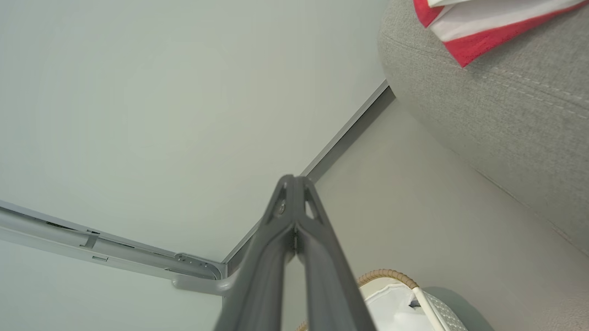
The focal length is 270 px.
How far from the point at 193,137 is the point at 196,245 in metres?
0.401

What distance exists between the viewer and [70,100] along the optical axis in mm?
537

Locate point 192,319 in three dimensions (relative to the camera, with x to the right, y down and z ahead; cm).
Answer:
(-27.5, 41.7, 71.7)

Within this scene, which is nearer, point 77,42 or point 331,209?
point 77,42

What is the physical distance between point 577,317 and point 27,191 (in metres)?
1.062

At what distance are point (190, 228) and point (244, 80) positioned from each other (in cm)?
49.0

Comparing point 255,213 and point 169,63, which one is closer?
point 169,63

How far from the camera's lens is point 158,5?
489mm

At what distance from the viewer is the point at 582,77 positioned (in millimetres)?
147

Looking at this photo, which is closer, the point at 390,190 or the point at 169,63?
the point at 169,63

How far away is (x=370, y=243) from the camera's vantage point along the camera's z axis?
1.985 feet

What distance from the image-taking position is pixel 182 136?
2.126 feet

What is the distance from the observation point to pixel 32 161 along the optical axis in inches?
23.10

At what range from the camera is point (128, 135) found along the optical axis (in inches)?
24.21

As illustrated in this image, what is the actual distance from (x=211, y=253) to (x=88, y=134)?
523 millimetres

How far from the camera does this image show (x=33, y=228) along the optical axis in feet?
2.037

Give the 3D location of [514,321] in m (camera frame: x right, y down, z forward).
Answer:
(0.301, 0.215, 0.368)
